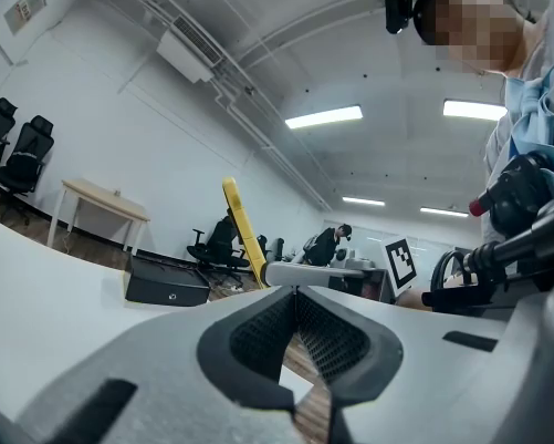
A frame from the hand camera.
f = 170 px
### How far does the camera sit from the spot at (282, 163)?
about 153.2 inches

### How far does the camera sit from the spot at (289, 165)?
about 147.1 inches

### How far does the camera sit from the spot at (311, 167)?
about 199.8 inches

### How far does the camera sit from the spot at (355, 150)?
about 142.0 inches

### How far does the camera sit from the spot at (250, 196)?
about 152.9 inches

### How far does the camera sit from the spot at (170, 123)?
about 91.0 inches

